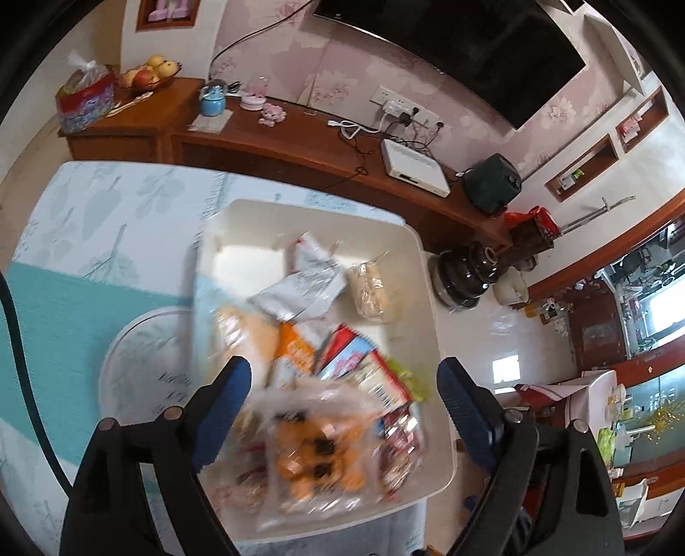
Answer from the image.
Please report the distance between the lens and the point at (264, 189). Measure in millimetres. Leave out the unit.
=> 358
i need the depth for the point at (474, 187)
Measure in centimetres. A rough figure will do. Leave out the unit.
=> 120
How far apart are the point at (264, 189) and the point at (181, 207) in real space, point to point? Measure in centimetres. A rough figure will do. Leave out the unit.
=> 13
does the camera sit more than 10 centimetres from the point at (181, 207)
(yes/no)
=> Yes
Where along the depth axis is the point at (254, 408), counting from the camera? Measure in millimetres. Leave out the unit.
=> 175
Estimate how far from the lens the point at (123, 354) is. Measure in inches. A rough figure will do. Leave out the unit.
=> 8
